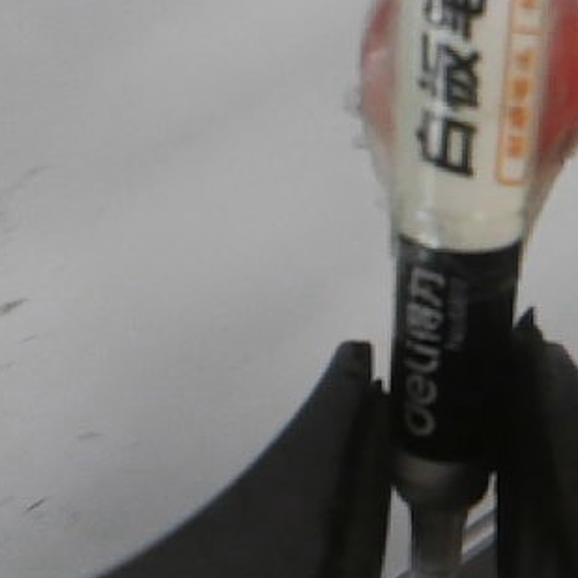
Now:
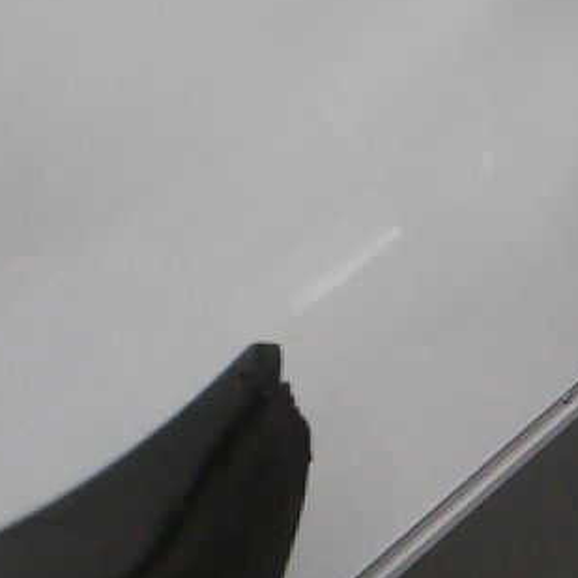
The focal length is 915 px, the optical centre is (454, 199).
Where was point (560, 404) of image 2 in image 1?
out of view
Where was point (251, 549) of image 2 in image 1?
on the gripper
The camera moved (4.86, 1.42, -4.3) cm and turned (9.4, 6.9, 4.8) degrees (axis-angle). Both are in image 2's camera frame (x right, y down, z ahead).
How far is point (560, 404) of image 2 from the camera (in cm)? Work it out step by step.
In image 1: out of view, so can't triangulate
Depth ≈ 45.0 cm
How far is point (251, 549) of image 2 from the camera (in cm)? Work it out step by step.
In image 1: it moves with the camera, so can't triangulate
Depth ≈ 9.6 cm
